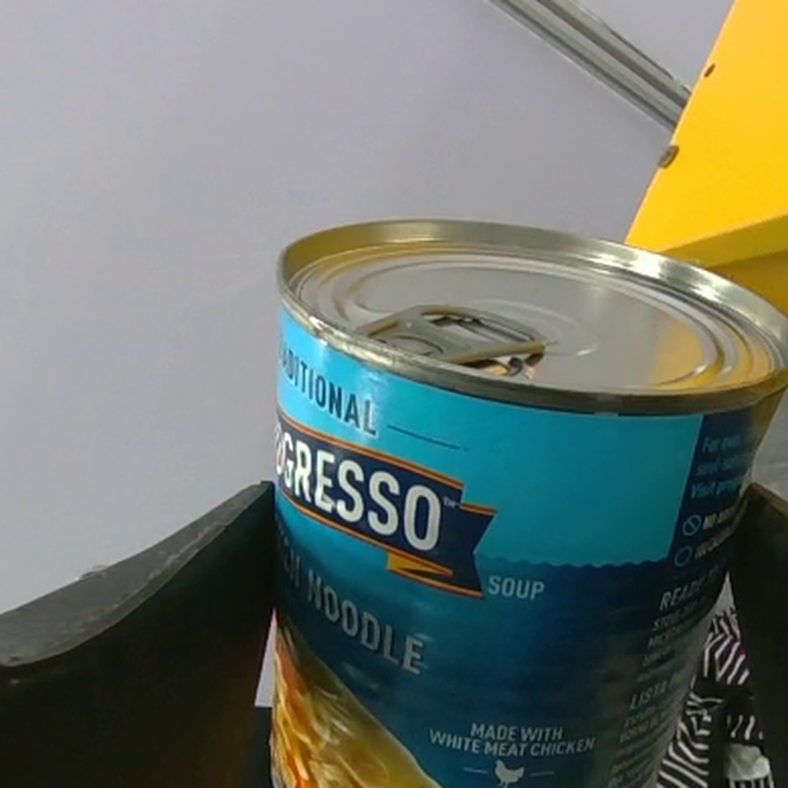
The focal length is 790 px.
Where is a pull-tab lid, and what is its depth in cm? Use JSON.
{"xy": [534, 316], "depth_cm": 13.1}
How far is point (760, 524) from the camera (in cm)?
12.7
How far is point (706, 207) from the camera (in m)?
0.20
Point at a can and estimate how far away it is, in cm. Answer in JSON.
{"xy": [520, 427], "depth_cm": 9.4}
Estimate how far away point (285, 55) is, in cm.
65.8
